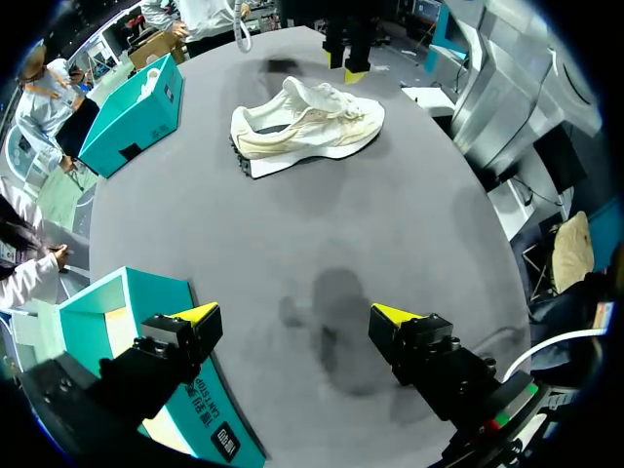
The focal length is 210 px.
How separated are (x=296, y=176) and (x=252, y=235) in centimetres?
12.5

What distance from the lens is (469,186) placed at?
0.327m

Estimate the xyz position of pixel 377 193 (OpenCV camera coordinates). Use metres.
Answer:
(0.122, -0.068, 0.329)

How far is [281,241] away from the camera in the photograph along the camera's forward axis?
313 millimetres

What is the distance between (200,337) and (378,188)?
1.093 feet

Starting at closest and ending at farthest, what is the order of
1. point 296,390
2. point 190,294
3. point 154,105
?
point 296,390, point 190,294, point 154,105

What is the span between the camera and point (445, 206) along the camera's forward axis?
0.317m

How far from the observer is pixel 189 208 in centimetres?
33.9

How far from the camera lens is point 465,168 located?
341 millimetres

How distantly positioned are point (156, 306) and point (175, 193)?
0.245 metres

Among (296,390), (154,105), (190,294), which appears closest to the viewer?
(296,390)

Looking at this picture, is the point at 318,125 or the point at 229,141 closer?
the point at 318,125

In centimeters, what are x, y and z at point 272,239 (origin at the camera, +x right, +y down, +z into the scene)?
(-5.1, 0.9, 31.4)

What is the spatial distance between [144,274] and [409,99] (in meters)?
0.658

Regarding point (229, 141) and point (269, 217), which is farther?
point (229, 141)

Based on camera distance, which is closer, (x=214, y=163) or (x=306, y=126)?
(x=306, y=126)

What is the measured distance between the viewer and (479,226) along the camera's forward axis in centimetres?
30.1

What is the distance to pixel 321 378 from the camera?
0.247 meters

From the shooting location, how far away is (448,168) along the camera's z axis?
34.1 centimetres

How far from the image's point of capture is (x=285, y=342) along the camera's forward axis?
0.266 m

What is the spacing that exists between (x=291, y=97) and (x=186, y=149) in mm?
268

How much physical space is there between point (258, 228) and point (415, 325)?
0.917ft

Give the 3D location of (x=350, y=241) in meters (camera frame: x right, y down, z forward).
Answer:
(0.068, 0.012, 0.307)
